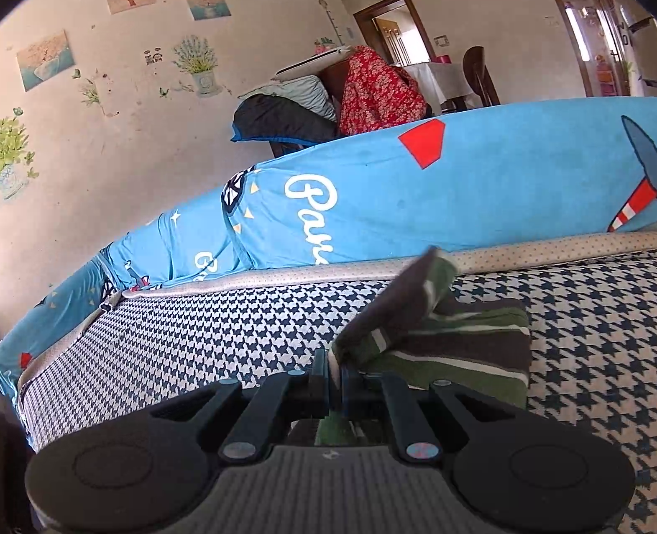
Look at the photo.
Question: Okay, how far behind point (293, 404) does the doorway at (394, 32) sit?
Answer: Roughly 331.6 centimeters farther from the camera.

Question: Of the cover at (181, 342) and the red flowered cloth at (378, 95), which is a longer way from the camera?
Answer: That would be the red flowered cloth.

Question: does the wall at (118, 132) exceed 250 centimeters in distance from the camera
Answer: No

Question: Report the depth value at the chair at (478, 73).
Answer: 142.1 centimeters, roughly.

